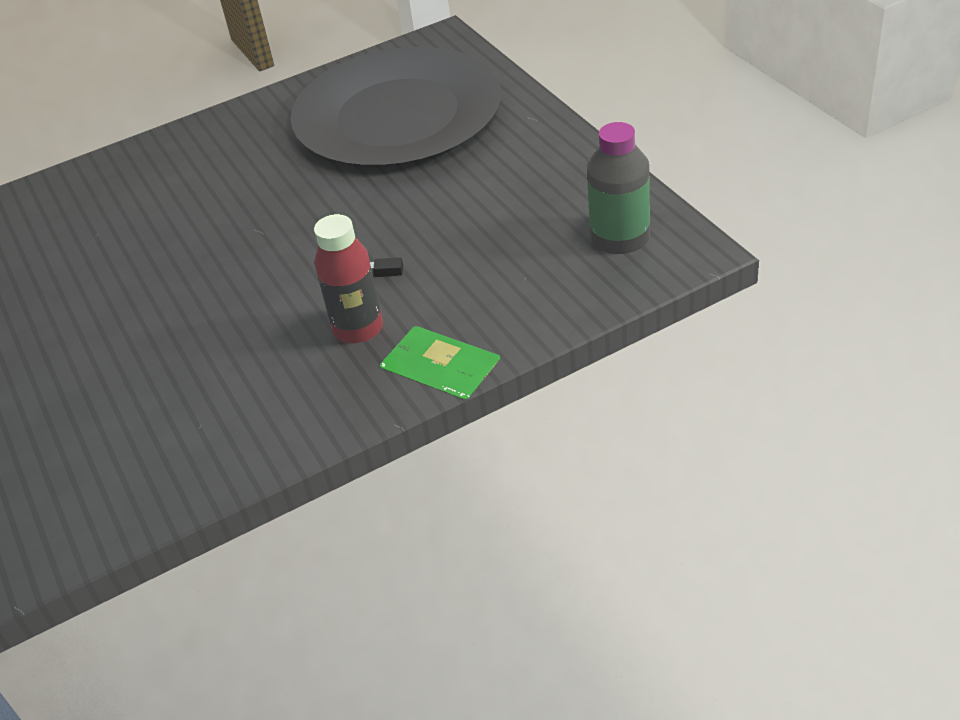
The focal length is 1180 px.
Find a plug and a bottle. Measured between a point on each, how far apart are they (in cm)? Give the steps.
Plug: at (387, 267), depth ≈ 104.0 cm
Bottle: at (346, 281), depth ≈ 94.2 cm
Gap in the image plane ≈ 3.1 cm
Depth gap = 104.0 − 94.2 = 9.8 cm
Straight-line distance = √(gap in the image plane² + depth gap²) = √(3.1² + 9.8²) = 10.3 cm
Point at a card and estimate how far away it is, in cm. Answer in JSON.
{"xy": [440, 362], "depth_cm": 96.1}
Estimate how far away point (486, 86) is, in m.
1.23
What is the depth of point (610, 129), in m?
0.98
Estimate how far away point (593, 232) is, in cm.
103.7
